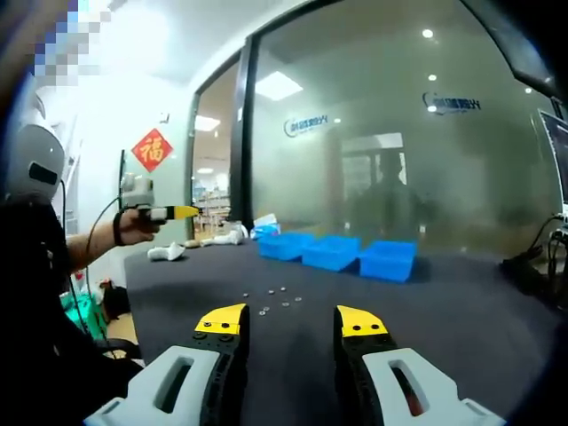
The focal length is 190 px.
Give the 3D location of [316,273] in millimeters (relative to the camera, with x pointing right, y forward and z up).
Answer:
(55, 424, -128)

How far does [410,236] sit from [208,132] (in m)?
1.72

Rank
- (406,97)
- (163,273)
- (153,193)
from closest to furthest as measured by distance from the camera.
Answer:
(153,193) → (163,273) → (406,97)

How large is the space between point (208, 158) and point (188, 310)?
1529 millimetres

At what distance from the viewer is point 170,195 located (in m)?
1.52

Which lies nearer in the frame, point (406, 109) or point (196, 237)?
point (406, 109)

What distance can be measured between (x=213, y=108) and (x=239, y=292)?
1.71 meters

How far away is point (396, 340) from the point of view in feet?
0.55

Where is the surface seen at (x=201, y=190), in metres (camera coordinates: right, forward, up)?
(-0.848, 1.599, 0.267)

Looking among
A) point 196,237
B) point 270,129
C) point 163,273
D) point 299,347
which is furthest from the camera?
point 196,237

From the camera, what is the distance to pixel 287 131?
0.85m

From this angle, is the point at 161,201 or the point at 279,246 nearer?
the point at 279,246

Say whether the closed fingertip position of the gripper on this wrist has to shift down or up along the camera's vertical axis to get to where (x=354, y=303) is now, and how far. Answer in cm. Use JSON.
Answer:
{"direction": "down", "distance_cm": 8.4}

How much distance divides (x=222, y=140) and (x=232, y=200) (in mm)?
602

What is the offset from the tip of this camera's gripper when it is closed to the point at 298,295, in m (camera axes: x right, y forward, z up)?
(0.000, 0.196, -0.084)

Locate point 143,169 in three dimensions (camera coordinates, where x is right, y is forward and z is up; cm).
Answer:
(-138.4, 129.1, 45.4)

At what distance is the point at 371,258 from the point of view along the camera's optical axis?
1.206 ft

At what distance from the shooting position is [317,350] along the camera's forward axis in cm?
17.6

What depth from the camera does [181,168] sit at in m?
1.58

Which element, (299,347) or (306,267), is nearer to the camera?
(299,347)

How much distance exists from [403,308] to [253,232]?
28.87 inches

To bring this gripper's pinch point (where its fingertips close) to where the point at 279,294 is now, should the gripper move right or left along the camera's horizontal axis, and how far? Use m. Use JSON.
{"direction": "left", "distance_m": 0.036}

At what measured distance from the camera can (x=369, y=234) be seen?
0.66m

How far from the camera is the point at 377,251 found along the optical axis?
1.550ft

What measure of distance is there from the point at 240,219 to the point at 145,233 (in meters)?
0.73

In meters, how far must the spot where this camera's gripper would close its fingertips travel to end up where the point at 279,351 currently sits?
0.11

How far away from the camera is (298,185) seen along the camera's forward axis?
0.84 meters
